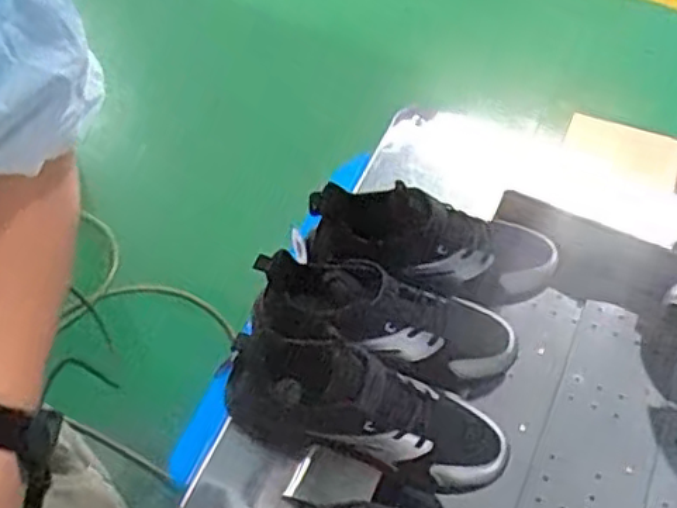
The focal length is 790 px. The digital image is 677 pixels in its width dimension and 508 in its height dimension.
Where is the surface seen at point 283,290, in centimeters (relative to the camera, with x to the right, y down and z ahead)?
(-5.3, 3.5, 75.8)

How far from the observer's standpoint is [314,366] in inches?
28.85

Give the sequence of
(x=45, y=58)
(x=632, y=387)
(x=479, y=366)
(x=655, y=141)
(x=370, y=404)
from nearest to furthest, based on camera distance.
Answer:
(x=45, y=58) < (x=370, y=404) < (x=479, y=366) < (x=632, y=387) < (x=655, y=141)

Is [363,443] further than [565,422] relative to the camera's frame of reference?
No

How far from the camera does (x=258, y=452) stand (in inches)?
31.74

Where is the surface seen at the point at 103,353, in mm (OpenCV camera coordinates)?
(-473, 202, 1592)

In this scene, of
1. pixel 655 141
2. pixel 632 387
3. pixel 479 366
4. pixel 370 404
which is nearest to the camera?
pixel 370 404

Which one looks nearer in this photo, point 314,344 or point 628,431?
point 314,344

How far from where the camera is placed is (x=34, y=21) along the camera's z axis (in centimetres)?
37.8

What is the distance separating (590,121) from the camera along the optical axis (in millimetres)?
1767

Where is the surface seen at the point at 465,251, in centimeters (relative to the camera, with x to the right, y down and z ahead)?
(12.9, -0.3, 80.2)

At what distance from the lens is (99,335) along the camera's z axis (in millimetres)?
1592

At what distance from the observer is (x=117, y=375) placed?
159.8cm

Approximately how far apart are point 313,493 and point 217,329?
91.8 centimetres

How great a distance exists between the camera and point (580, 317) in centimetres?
94.9

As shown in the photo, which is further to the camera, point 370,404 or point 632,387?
point 632,387

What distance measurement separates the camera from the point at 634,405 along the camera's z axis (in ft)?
2.913

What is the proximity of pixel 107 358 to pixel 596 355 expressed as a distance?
1.022 meters

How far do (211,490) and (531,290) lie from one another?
15.84 inches

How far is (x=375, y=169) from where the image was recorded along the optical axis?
0.983 metres

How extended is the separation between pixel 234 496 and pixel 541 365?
385mm

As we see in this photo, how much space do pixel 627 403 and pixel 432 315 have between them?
27.3 centimetres

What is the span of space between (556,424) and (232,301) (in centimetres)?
149.1
